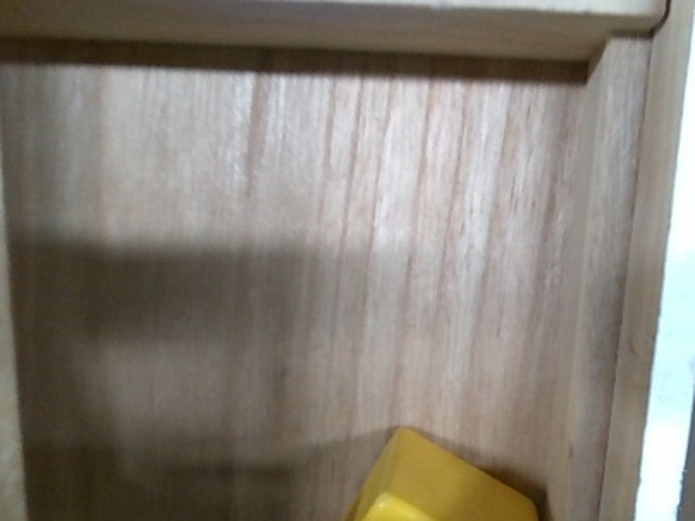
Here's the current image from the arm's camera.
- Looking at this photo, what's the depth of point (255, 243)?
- Looks like 19.3 centimetres.
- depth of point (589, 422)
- About 14.9 centimetres.
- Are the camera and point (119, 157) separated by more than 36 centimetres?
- no
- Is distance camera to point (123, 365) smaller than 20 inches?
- yes
